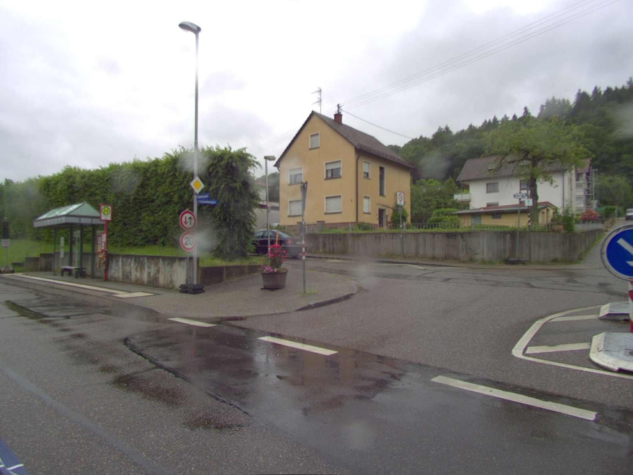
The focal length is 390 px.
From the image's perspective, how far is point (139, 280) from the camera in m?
13.9

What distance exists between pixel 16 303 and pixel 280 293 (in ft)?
23.8

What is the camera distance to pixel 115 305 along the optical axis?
1031cm

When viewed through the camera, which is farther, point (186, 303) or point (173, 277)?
point (173, 277)

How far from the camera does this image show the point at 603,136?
16.8ft

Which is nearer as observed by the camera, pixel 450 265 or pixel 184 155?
pixel 184 155

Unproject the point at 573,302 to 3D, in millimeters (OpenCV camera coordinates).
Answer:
(3327, 821, 5294)

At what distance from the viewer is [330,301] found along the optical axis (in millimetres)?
9531

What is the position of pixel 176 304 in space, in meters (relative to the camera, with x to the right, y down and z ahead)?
(-3.62, 1.68, 10.06)

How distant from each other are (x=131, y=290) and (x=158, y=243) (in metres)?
5.21

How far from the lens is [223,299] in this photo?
10.6 m

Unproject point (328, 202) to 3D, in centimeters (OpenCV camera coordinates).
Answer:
(96, -279, 3212)

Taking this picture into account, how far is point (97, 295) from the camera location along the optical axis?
11.2m

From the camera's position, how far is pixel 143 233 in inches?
735

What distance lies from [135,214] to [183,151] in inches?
198

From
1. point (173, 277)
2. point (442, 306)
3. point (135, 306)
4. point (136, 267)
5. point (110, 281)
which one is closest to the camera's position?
point (442, 306)

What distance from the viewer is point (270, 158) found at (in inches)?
607

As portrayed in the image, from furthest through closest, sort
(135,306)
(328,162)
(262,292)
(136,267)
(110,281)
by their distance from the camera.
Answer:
(328,162) → (110,281) → (136,267) → (262,292) → (135,306)

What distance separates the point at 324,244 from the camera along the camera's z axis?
2243 centimetres

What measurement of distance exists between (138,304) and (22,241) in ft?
84.2

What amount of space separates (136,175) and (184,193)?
13.0 feet

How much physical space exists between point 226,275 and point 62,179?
52.3 ft

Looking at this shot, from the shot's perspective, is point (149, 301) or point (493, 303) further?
point (149, 301)
